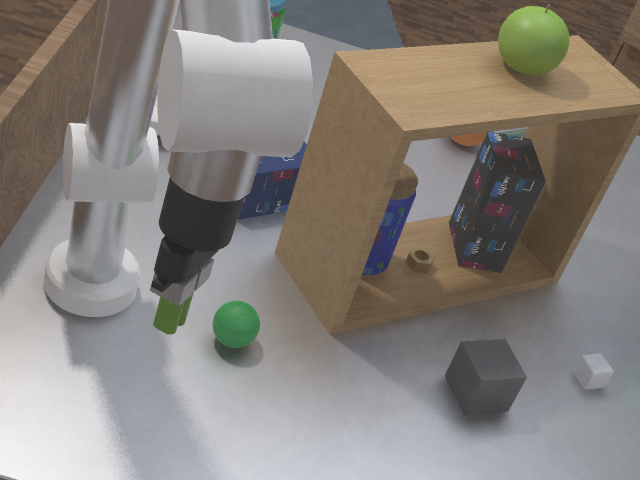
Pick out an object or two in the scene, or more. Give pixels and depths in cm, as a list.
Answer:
- nut [420, 259]: 145.4 cm
- ball [236, 324]: 123.1 cm

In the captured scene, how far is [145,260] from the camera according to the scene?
1.34 m

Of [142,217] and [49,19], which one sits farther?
[49,19]

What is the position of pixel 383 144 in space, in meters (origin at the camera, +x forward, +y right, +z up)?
(1.167, 0.069, 0.103)

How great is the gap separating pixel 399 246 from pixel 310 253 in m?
0.18

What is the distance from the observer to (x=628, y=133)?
1.35 m

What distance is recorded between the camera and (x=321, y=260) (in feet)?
4.32

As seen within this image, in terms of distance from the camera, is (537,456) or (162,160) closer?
(537,456)

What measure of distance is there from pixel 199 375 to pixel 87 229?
0.678ft

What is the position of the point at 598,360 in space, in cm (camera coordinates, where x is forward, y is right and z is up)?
(136.6, 35.3, -15.3)

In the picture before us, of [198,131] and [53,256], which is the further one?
[53,256]

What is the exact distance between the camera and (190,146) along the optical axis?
735 mm

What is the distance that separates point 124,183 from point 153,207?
0.932 feet

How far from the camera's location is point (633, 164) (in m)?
1.82

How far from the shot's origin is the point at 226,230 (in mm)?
801

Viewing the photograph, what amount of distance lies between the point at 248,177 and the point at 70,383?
491 millimetres

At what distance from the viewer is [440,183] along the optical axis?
5.363 ft

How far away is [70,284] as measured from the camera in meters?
1.23
